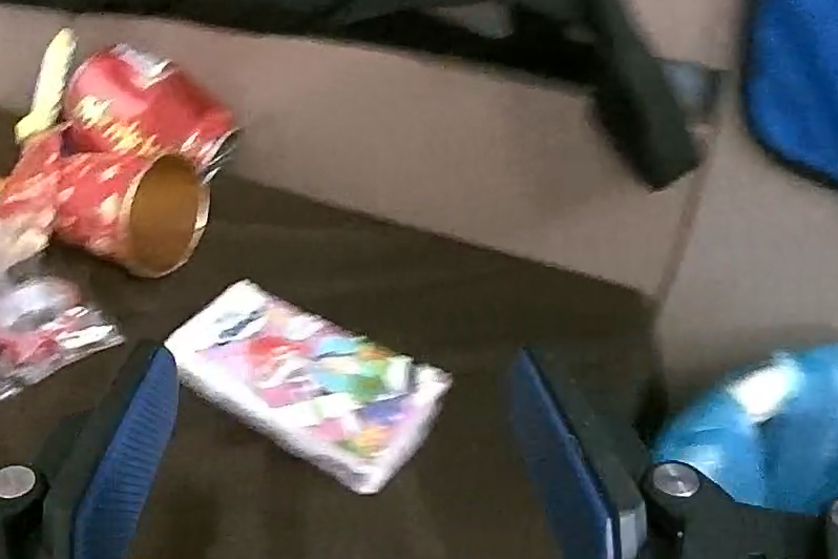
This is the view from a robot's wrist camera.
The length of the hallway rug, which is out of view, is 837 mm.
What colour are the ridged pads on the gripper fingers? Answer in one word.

Blue

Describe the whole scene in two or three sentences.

A flat, colourful packet with a pale border lies on a dark brown surface between two gripper fingers. Red containers and a clear, shiny wrapper sit to the left, and shiny blue material is at the lower right. Behind them is a beige surface with a black strap-like object against it.

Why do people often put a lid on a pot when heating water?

A lid keeps the heat in, so the water boils faster.

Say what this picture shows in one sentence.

It shows a gripper's view of a colourful flat packet on a dark surface, with red containers and a clear wrapper off to one side.

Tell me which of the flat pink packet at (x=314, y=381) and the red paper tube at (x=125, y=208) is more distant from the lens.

the red paper tube

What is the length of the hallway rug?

The hallway rug is 837 mm long.

